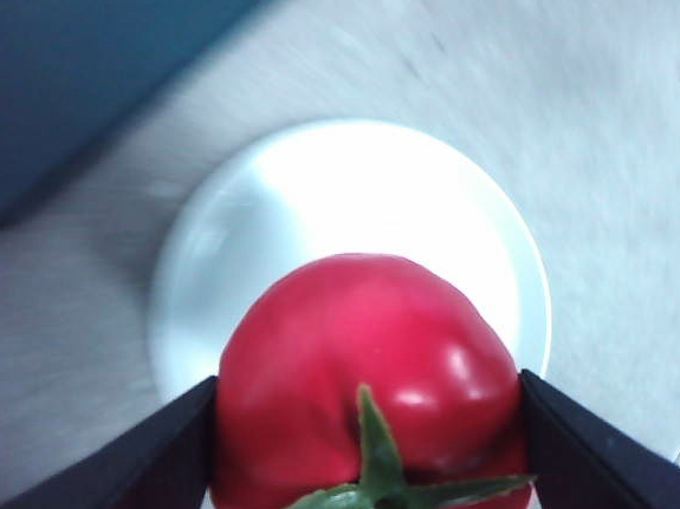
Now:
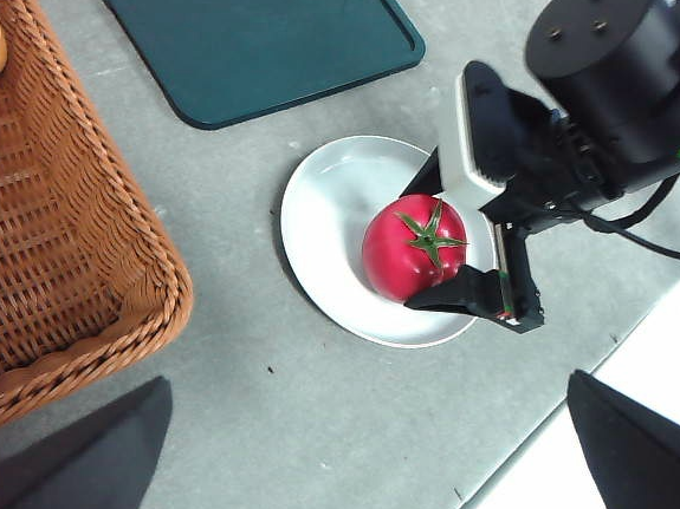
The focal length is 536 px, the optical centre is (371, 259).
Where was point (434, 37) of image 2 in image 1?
out of view
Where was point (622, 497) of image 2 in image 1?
on the gripper
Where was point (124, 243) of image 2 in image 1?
out of view
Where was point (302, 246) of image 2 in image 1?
hidden
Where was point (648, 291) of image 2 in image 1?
out of view
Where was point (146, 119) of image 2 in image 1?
out of view
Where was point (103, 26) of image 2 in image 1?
out of view
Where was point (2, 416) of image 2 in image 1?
out of view
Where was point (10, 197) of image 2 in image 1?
out of view
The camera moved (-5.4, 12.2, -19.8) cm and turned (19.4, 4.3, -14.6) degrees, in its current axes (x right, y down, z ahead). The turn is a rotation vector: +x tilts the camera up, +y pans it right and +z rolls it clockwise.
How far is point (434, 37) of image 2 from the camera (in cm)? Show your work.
In image 1: out of view, so can't triangulate
Depth ≈ 57.9 cm
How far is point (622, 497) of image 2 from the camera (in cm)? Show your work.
In image 1: it moves with the camera, so can't triangulate
Depth ≈ 10.0 cm
